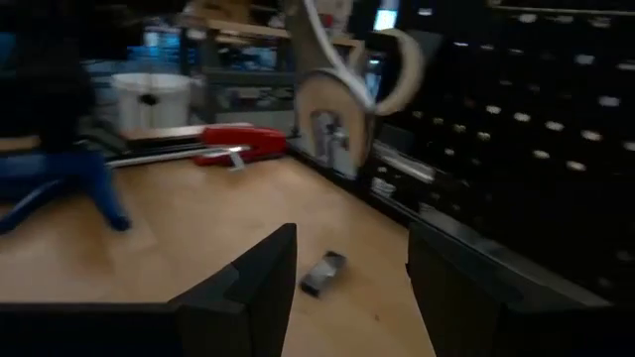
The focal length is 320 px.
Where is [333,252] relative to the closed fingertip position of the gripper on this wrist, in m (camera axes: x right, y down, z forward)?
(0.005, 0.064, 0.258)

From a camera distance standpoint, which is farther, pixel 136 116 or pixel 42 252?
pixel 136 116

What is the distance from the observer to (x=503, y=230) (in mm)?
376

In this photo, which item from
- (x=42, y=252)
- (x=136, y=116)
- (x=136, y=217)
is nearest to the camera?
(x=42, y=252)

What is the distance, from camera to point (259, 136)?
0.604 meters

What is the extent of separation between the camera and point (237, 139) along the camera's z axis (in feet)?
1.906

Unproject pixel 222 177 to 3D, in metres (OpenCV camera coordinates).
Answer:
(-0.160, -0.005, 0.526)

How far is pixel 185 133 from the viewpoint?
2.130 feet

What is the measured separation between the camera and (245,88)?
2.452m

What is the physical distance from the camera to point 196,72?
2.196 m

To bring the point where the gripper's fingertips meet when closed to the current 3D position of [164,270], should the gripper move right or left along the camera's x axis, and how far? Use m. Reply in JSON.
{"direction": "left", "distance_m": 0.167}

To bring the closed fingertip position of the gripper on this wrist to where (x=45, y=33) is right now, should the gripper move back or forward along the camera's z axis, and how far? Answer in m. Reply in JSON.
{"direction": "forward", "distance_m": 0.132}

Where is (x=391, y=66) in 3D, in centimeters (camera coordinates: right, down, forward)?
(8.5, -13.5, 38.2)

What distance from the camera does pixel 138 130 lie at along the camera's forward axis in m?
0.640

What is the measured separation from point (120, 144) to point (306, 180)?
30.5cm

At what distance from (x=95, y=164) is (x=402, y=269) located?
0.415 metres

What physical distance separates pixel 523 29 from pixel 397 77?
0.136m

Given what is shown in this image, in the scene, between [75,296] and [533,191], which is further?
[533,191]

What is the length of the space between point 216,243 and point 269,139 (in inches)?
11.44

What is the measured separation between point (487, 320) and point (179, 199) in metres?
0.447

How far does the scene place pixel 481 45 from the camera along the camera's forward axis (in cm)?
36.9

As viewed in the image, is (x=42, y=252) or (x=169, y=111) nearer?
(x=42, y=252)

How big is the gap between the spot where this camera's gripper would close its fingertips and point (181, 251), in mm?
297

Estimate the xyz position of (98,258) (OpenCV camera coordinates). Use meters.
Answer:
(-0.225, 0.079, 0.323)

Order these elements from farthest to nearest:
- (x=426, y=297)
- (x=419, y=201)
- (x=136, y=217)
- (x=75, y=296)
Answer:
(x=419, y=201), (x=136, y=217), (x=75, y=296), (x=426, y=297)

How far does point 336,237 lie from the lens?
41.8 centimetres

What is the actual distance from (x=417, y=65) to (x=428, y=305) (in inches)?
12.79
